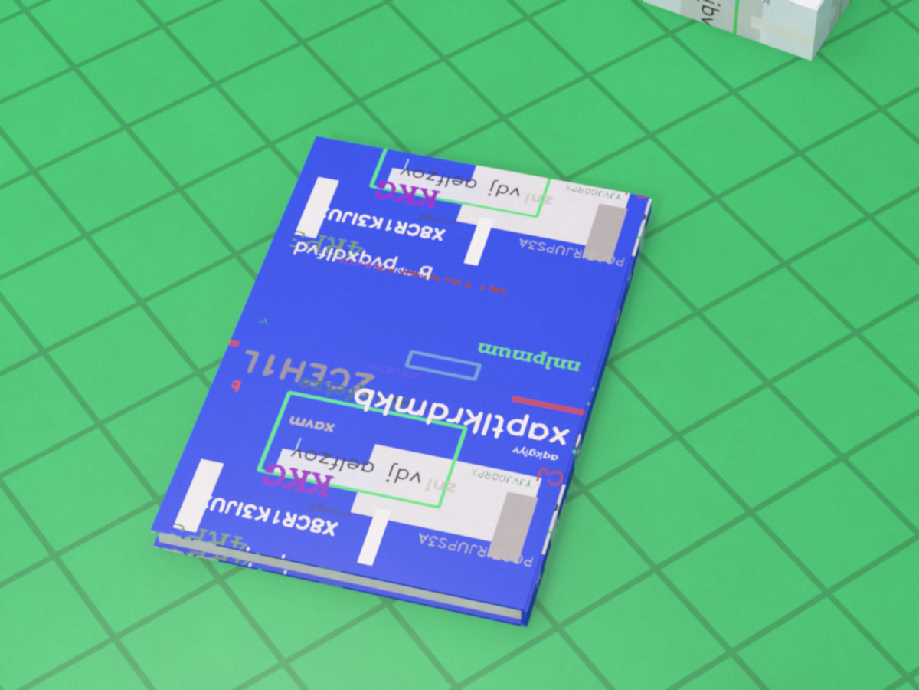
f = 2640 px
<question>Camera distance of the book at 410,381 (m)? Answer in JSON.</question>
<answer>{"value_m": 0.912}</answer>
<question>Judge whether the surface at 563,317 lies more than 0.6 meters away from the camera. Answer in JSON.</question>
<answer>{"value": true}</answer>
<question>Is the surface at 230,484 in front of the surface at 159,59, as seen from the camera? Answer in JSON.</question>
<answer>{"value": true}</answer>
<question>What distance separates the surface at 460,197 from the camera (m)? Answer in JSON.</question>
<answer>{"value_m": 0.968}</answer>
